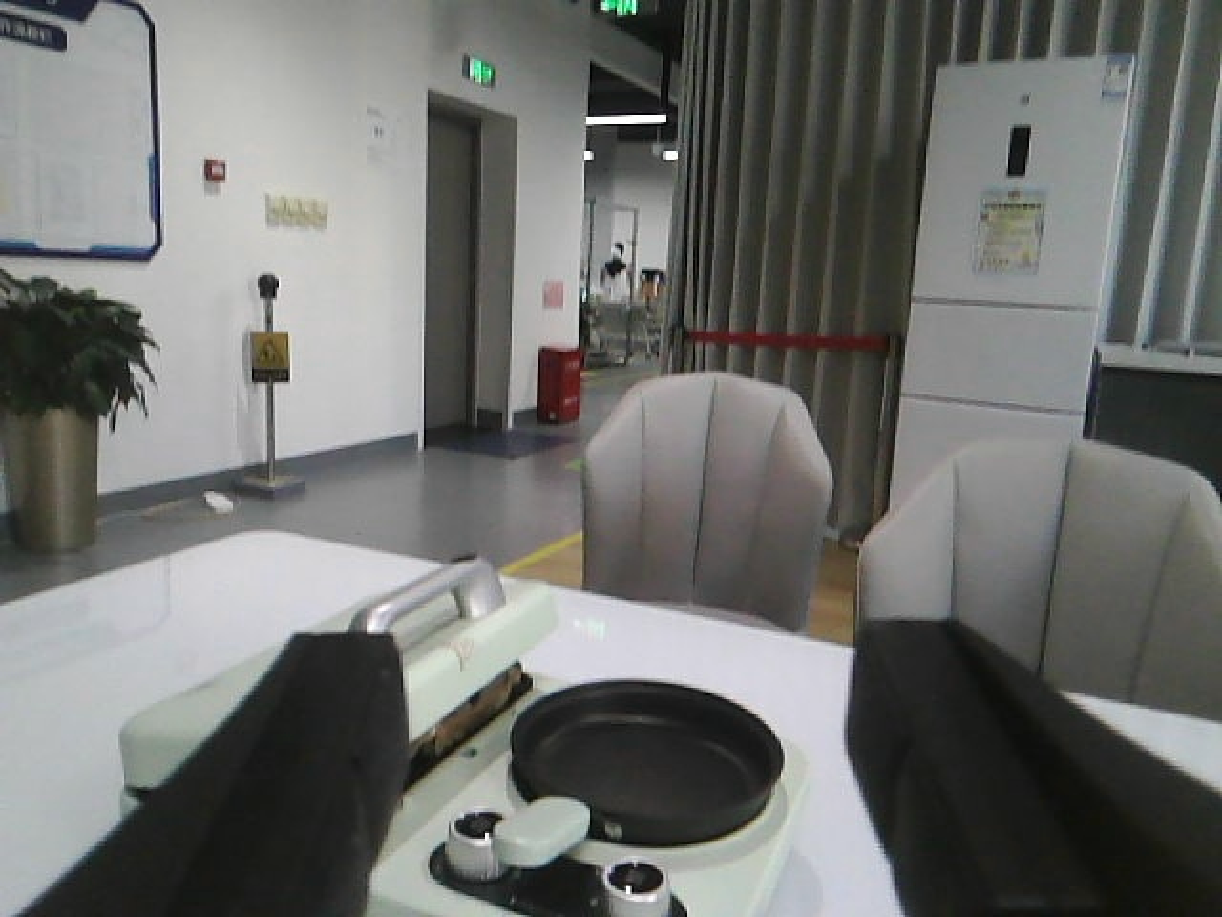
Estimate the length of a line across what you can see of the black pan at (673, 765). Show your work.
True size ≈ 15.4 cm
Edges: (512, 763), (781, 763)
Apparent size = 781 − 512 = 269 px
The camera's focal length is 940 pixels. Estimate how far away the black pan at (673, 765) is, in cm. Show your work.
Distance from the camera = focal length × true size ÷ apparent size = 940 × 15.4 ÷ 269 = 53.8 cm
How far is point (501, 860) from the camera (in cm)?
45.8
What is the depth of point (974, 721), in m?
0.09
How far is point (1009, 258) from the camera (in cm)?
293.7
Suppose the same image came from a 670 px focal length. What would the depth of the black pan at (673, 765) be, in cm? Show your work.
Distance from the camera = focal length × true size ÷ apparent size = 670 × 15.4 ÷ 269 = 38.4 cm
